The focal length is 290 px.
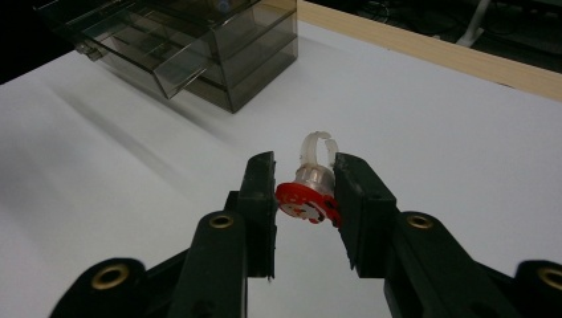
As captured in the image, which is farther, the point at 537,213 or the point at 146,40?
the point at 146,40

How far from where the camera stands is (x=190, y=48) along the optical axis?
0.256 m

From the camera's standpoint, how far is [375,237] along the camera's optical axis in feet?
0.244

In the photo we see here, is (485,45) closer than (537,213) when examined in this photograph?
No

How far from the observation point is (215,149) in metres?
0.306

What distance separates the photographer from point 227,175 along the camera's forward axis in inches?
11.16

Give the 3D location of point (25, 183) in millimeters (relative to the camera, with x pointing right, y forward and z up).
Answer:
(-263, 295, -26)

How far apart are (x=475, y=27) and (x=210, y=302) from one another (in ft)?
6.006

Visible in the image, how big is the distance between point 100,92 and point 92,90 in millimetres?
13

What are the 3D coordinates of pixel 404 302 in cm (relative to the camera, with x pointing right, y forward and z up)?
(2.8, 6.4, -3.2)

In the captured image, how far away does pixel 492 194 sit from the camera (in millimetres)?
252

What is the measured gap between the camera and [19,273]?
0.236 m

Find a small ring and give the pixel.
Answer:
(312, 190)

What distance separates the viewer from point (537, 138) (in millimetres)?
286

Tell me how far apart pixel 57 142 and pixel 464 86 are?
0.479 meters

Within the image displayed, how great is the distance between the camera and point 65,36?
1.055 feet

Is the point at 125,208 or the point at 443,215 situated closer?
the point at 443,215

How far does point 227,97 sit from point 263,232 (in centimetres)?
26.5
